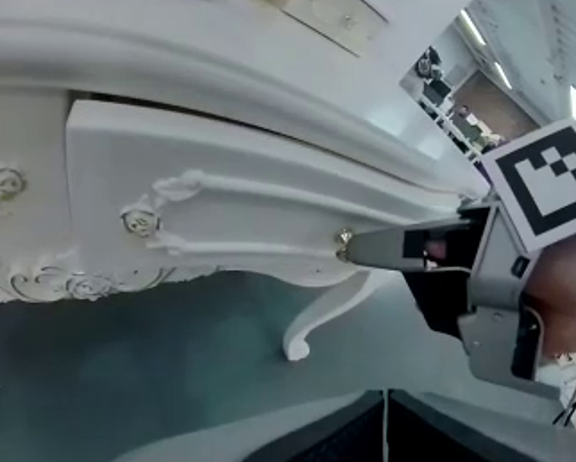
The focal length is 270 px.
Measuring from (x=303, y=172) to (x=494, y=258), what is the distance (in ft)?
0.427

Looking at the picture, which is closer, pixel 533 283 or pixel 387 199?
pixel 533 283

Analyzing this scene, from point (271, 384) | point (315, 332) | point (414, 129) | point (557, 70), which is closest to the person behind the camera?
point (414, 129)

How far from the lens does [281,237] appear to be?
0.229m

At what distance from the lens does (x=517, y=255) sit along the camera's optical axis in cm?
9.9

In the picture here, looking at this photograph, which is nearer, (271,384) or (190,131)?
(190,131)

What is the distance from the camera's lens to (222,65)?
135 mm

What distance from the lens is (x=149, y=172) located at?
15.6 cm

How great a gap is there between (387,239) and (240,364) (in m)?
0.742

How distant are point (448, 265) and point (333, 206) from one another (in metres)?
0.098

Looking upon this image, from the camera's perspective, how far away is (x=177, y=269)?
0.267 m

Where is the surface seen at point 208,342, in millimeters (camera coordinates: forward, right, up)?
(786, -245, -315)

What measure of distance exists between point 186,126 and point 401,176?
0.586 feet

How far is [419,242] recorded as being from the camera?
6.12 inches

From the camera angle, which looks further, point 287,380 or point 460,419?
point 287,380

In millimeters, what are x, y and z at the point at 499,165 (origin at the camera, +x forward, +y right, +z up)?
(114, 110, 40)

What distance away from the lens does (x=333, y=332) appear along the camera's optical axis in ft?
3.151

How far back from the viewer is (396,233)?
0.171 meters

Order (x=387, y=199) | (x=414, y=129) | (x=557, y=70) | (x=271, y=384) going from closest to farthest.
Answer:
(x=387, y=199) → (x=414, y=129) → (x=271, y=384) → (x=557, y=70)

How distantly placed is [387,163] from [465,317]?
0.459 feet

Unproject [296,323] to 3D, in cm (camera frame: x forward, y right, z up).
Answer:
(73.3, 1.4, -25.1)

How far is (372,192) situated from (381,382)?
3.088 ft

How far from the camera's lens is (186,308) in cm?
83.1
